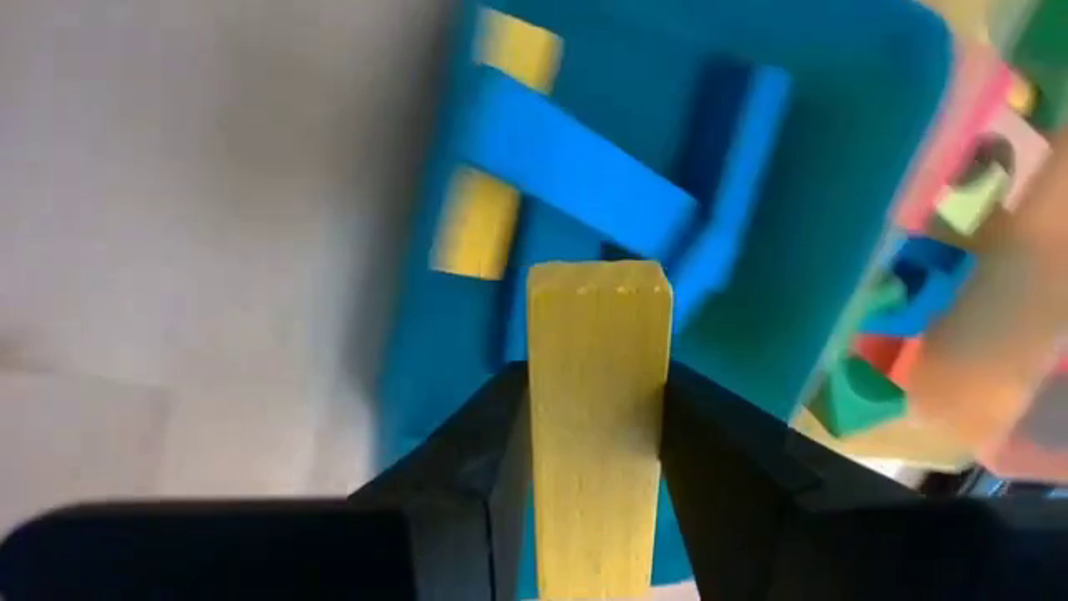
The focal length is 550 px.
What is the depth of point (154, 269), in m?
0.154
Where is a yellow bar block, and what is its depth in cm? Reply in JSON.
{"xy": [598, 303], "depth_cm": 8.5}
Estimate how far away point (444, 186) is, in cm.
15.0
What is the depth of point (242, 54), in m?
0.141
